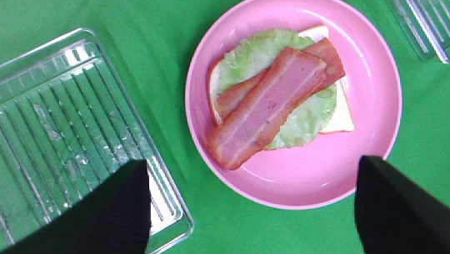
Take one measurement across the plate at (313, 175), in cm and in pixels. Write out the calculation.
Real size ≈ 20.8 cm
Edge pixels: (216, 175), (369, 21)
Size in the image = √((369 − 216)² + (175 − 21)²) = 217 px
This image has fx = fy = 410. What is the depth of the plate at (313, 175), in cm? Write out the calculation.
Distance = focal length × real size / size in the image = 410 × 20.8 / 217 = 39.3 cm
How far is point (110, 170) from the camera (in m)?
0.388
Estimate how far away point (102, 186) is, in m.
0.098
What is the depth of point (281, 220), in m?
0.408
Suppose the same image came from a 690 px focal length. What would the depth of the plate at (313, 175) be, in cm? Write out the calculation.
Distance = focal length × real size / size in the image = 690 × 20.8 / 217 = 66.1 cm
